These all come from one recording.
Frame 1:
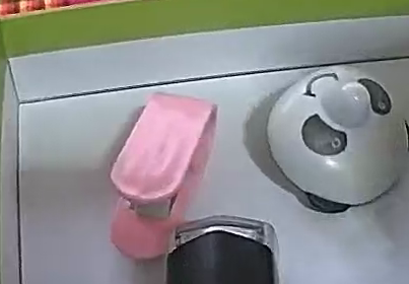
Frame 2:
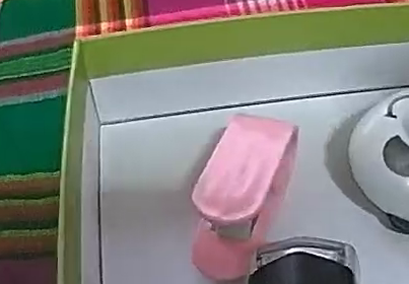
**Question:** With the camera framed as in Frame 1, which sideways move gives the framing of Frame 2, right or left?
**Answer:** left

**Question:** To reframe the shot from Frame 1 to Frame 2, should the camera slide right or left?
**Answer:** left

